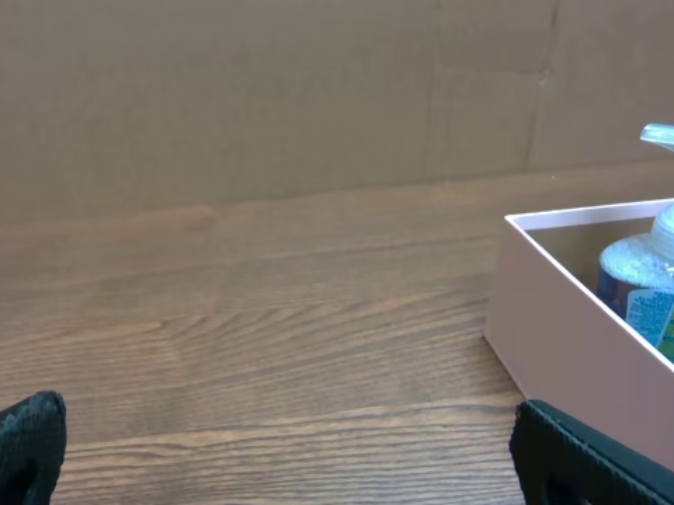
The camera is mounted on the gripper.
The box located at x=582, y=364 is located 20.6 cm from the end effector's fingertips.
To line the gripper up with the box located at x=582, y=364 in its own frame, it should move 15.0 cm right and 8.2 cm down.
